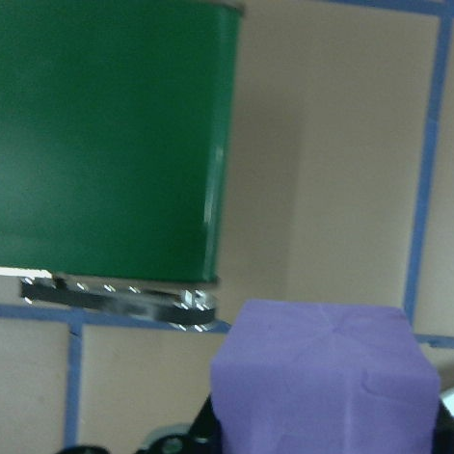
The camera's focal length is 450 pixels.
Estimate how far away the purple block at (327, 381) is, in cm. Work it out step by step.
Real size: about 6.1 cm
Endpoints: (211, 381), (439, 381)
Apparent size = 439 - 211 = 228 px
Distance = focal length * real size / apparent size = 450 * 6.1 / 228 = 12.0 cm
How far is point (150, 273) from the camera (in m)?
0.261
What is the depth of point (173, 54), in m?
0.245
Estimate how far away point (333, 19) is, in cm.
32.6
